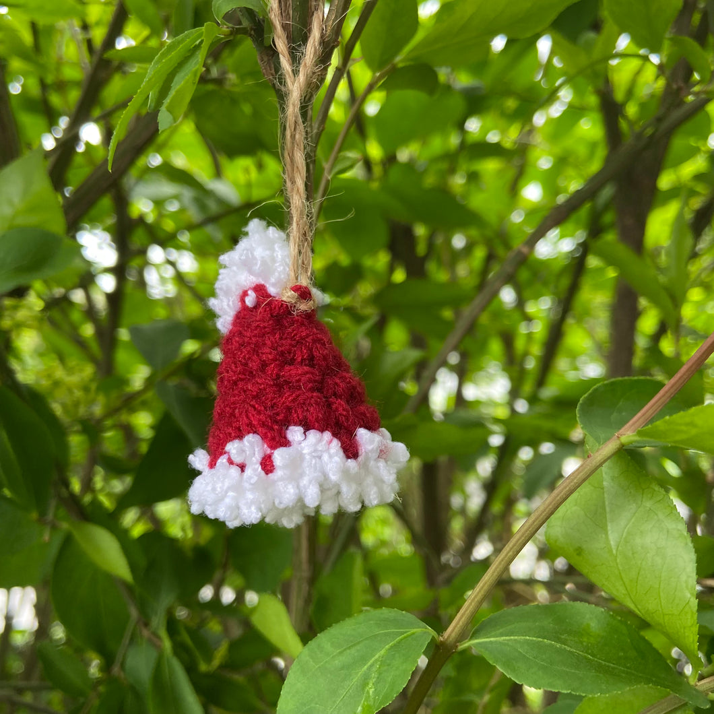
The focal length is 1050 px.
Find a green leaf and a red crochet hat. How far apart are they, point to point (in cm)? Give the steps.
Green leaf: at (574, 652), depth: about 26.3 cm
Red crochet hat: at (285, 404), depth: about 27.6 cm
Difference across the image: about 9.5 cm
Depth difference = 27.6 - 26.3 = 1.3 cm
Distance = sqrt(difference across the image^2 + depth difference^2) = sqrt(9.5^2 + 1.3^2) = 9.6 cm
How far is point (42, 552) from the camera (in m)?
0.383
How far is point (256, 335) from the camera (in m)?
0.286
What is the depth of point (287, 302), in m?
0.287
